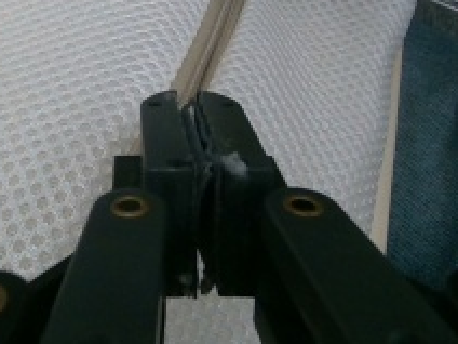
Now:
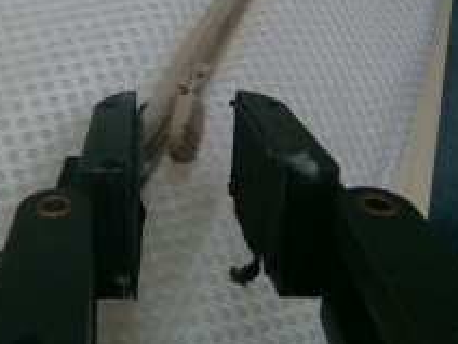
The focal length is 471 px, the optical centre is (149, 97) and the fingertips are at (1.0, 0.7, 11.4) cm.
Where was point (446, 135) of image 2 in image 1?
[412, 185]
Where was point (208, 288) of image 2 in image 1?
out of view
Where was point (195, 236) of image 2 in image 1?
out of view
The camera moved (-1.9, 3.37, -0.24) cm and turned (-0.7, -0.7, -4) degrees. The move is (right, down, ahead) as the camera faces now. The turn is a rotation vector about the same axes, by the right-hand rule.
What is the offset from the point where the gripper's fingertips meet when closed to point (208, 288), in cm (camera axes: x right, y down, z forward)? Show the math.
Match in image 1: out of view, so can't triangulate
Depth by eye ≈ 11.7 cm
Right of the camera = (x - centre x) · depth / focal length = (208 - 149) · 11.7 / 471 = 1.5 cm
Down from the camera = (y - centre y) · depth / focal length = (288 - 97) · 11.7 / 471 = 4.7 cm
From the fingertips = (right, down, depth) - fingertips = (1.5, 4.7, 11.7) - (1.0, 0.7, 11.4) = (0.5, 4.0, 0.3) cm
Would the fingertips close on that exact spot? no
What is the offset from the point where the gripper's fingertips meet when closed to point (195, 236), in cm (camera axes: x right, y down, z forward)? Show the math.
Match in image 1: out of view, so can't triangulate
Depth by eye ≈ 11.0 cm
Right of the camera = (x - centre x) · depth / focal length = (195 - 149) · 11.0 / 471 = 1.1 cm
Down from the camera = (y - centre y) · depth / focal length = (236 - 97) · 11.0 / 471 = 3.2 cm
From the fingertips = (right, down, depth) - fingertips = (1.1, 3.2, 11.0) - (1.0, 0.7, 11.4) = (0.1, 2.5, -0.4) cm
Would the fingertips close on that exact spot? no
